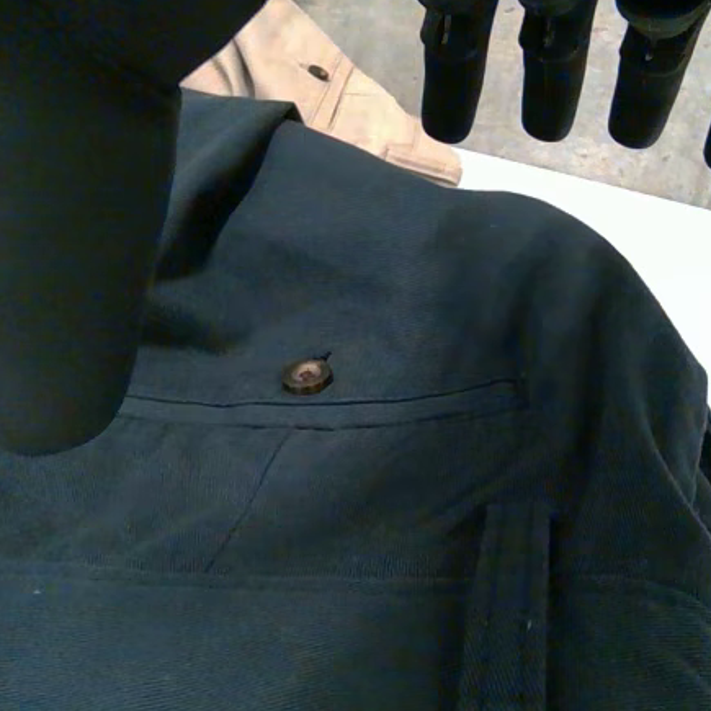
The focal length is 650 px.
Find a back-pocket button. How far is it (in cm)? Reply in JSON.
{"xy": [306, 375], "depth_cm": 20.2}
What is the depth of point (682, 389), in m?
0.174
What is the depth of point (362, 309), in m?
0.217
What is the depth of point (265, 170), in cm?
26.3
